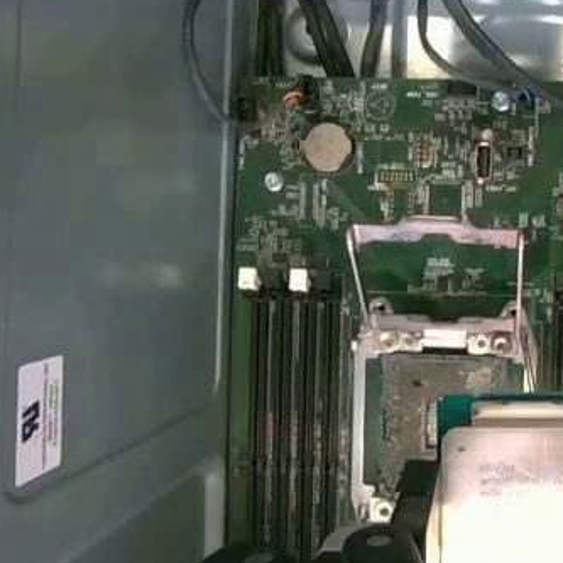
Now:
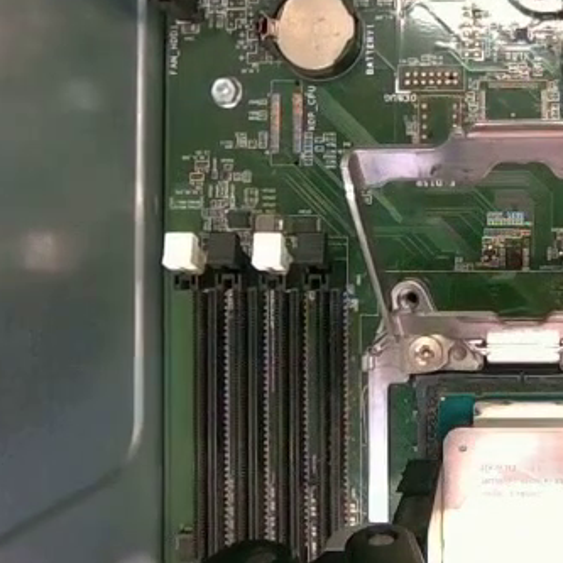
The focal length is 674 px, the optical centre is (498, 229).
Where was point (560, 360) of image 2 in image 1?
[466, 347]
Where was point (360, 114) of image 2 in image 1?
[353, 197]
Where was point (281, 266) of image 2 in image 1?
[305, 288]
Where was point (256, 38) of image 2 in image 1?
[291, 148]
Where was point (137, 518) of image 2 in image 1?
[215, 433]
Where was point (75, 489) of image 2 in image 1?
[189, 410]
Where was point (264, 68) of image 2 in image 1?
[296, 167]
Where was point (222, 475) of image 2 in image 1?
[265, 410]
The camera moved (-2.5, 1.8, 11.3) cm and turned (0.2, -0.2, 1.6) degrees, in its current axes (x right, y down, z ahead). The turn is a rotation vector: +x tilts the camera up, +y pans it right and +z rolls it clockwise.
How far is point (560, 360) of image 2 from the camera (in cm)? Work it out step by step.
Same point in image 1: (466, 347)
Lens distortion: small
With the camera's turn undone = (466, 347) rotated by (-0.2, 0.2, -1.6) degrees = (472, 350)
Disparity in x = 472 - 560 = -88 px
Pixels from centre = 472 - 498 = -26 px
Depth = (focal length * move right - pixels from centre * move ahead) / disparity = (674 * (-2.5) - (-26) * 11.3) / (-88) = (-1685 - (-293.8)) / (-88) = -1391.2 / (-88) = 15.8 cm
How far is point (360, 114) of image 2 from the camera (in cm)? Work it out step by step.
Same point in image 1: (353, 197)
Lens distortion: small
With the camera's turn undone = (353, 197) rotated by (-0.2, 0.2, -1.6) degrees = (355, 203)
Disparity in y = 203 - 114 = 89 px
Pixels from centre = 203 - 229 = -26 px
Depth = (focal length * move down - pixels from centre * move ahead) / disparity = (674 * 1.8 - (-26) * 11.3) / 89 = (1213.2 - (-293.8)) / 89 = 1507 / 89 = 16.9 cm
